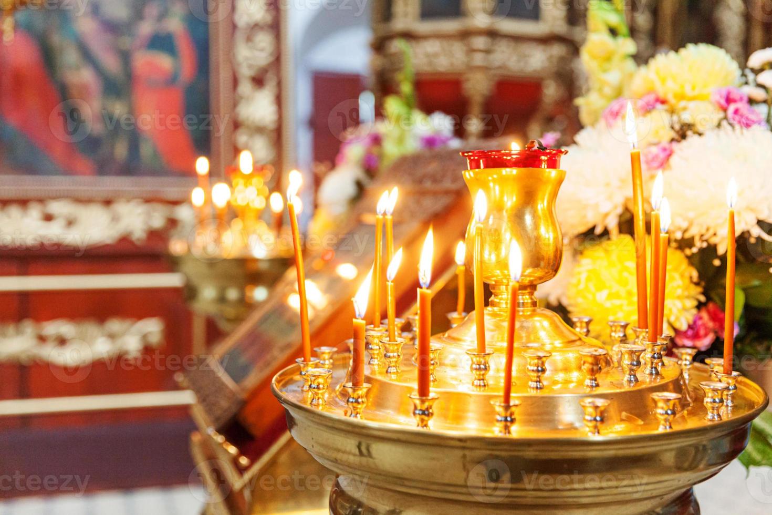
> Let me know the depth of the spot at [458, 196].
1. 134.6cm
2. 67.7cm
1.
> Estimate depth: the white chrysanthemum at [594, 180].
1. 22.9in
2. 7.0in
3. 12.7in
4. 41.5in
4.
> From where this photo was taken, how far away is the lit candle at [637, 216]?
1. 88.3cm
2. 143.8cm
1.
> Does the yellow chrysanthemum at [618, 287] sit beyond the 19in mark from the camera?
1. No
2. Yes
2.
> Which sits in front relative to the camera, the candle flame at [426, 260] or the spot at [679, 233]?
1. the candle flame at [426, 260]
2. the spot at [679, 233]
1.
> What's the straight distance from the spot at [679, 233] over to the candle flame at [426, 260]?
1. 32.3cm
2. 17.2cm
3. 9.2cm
1.
